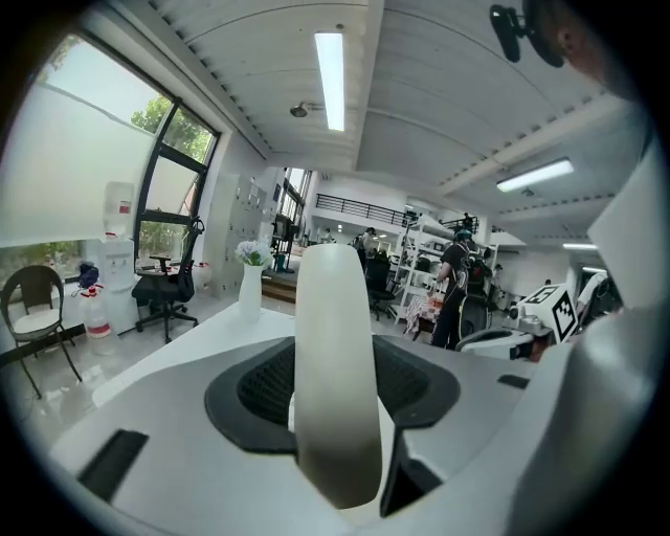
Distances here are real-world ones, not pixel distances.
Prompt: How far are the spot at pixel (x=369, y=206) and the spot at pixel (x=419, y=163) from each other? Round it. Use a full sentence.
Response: The vector from the spot at pixel (x=369, y=206) to the spot at pixel (x=419, y=163) has a length of 242 cm.

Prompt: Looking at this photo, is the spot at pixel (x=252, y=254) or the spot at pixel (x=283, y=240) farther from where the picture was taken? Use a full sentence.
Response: Between the spot at pixel (x=283, y=240) and the spot at pixel (x=252, y=254), the one that lies farther from the camera is the spot at pixel (x=283, y=240).

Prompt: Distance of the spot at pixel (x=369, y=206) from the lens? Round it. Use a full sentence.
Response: Measured from the camera, the spot at pixel (x=369, y=206) is 474 cm away.

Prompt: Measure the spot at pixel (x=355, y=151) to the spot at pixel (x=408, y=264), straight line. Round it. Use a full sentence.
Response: distance from the spot at pixel (x=355, y=151) to the spot at pixel (x=408, y=264) is roughly 236 cm

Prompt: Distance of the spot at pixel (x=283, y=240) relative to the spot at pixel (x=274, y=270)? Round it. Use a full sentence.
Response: Going straight from the spot at pixel (x=274, y=270) to the spot at pixel (x=283, y=240) covers 106 cm.

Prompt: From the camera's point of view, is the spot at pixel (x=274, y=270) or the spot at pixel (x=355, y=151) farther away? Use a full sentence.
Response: Of the pair the spot at pixel (x=355, y=151) and the spot at pixel (x=274, y=270), the one farther out is the spot at pixel (x=274, y=270).

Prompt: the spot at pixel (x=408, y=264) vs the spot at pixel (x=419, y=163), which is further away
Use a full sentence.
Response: Given the spot at pixel (x=408, y=264) and the spot at pixel (x=419, y=163), the farther one from the lens is the spot at pixel (x=408, y=264).

